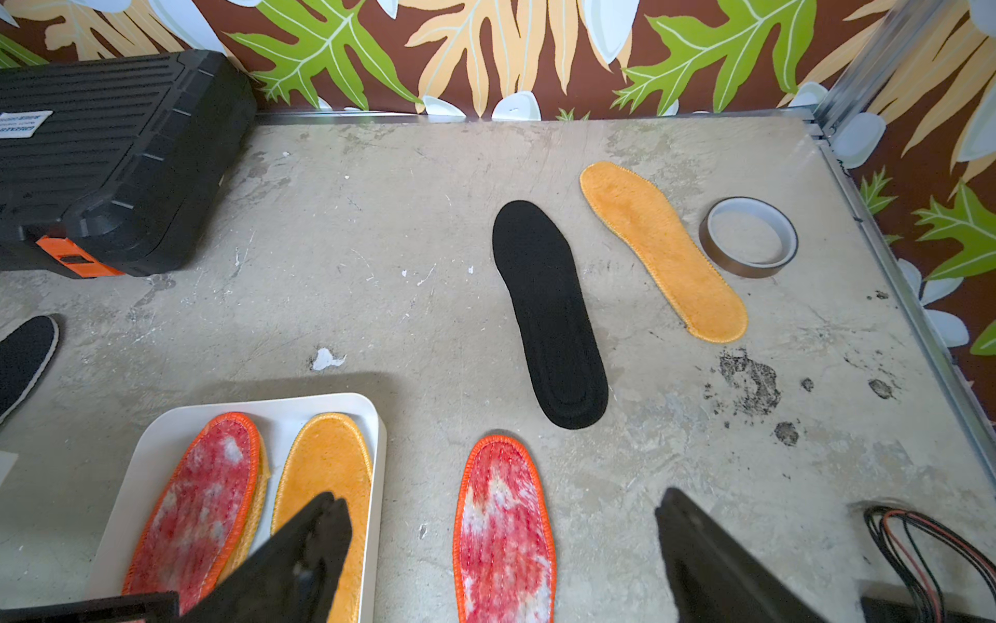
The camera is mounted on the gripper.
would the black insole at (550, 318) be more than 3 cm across yes
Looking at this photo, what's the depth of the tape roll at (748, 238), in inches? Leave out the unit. 14.4
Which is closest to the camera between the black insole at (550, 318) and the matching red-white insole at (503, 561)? matching red-white insole
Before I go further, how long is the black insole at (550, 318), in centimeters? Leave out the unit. 23.7
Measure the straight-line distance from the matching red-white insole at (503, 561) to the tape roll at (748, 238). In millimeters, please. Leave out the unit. 372
